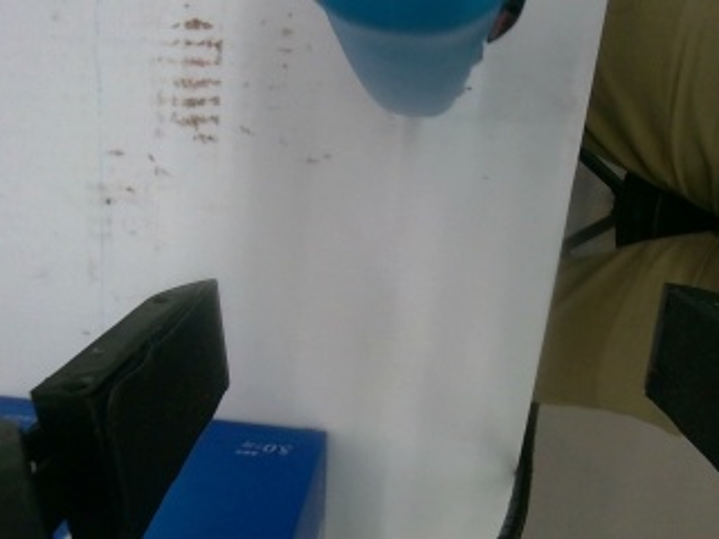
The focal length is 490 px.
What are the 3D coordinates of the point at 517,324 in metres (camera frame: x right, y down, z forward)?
(0.103, 0.036, 0.312)

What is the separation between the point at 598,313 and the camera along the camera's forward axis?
16.82 inches

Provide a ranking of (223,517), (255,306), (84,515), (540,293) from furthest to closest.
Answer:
(255,306) > (540,293) > (223,517) > (84,515)

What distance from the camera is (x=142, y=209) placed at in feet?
1.06

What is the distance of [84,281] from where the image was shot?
1.107 ft

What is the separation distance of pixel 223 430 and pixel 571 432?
95.6cm

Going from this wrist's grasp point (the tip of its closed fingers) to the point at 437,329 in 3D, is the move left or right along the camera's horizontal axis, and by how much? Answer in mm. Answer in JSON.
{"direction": "right", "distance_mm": 35}

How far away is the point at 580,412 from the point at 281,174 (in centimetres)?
99.0

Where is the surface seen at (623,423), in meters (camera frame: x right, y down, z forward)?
(0.587, 0.342, 1.047)

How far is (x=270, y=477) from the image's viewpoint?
0.29 m

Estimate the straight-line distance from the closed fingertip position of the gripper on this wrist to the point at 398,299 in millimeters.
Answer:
205

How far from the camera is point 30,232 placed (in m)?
0.33

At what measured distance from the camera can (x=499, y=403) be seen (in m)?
0.32

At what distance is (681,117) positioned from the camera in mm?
378

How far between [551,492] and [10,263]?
114.1 cm

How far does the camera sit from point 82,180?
32.4 centimetres

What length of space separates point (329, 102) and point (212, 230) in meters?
0.11

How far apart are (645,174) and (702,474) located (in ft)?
3.17

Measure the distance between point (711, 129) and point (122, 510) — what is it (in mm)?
459

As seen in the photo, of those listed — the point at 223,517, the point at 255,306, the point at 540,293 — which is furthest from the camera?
the point at 255,306

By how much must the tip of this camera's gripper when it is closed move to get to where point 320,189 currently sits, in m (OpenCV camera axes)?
(-0.040, -0.058, 0.196)

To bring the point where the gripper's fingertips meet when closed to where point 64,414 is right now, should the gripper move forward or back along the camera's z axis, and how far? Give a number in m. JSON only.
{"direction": "back", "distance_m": 0.051}

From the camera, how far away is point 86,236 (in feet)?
1.09

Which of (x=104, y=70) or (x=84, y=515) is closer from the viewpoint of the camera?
(x=84, y=515)

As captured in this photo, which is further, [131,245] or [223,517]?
[131,245]

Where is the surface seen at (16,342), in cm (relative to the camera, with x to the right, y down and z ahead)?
(-23.9, 5.1, 35.2)

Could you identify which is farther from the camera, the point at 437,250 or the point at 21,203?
the point at 21,203
